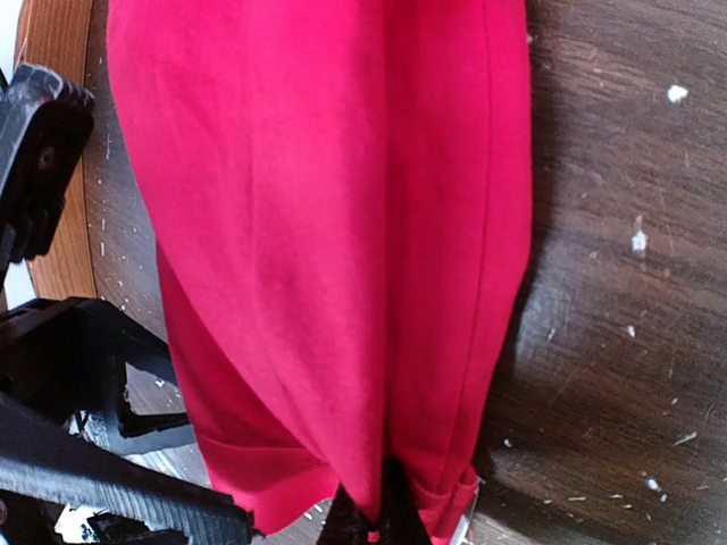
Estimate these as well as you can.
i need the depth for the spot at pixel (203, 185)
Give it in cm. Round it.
9 centimetres
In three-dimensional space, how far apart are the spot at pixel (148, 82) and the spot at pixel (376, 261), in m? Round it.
0.08 metres
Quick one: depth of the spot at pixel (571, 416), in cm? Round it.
7 centimetres
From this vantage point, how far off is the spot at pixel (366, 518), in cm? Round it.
7 centimetres
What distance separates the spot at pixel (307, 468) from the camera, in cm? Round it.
9 centimetres
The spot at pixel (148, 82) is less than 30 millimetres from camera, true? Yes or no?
no
